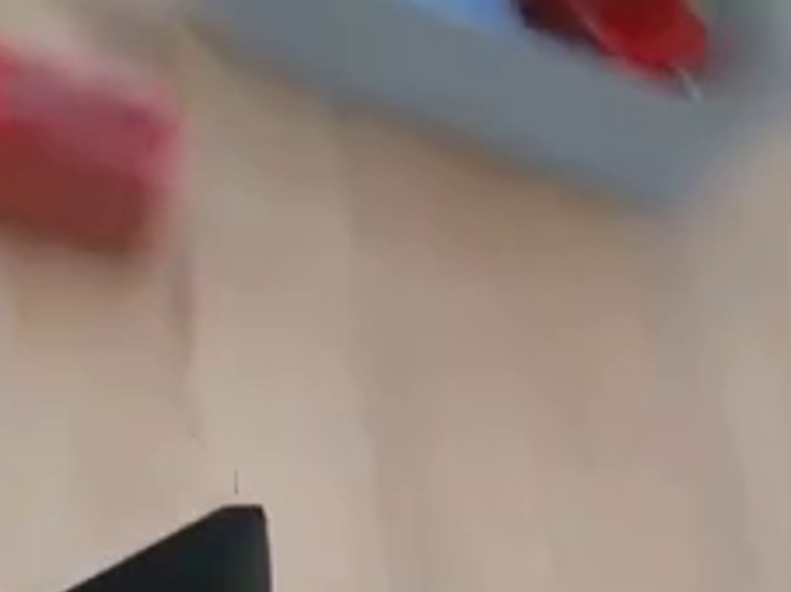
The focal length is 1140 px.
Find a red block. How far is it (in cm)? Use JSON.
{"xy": [50, 138], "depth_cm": 27.3}
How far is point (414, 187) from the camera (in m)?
0.35
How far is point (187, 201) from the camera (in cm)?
32.0
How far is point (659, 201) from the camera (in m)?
0.39
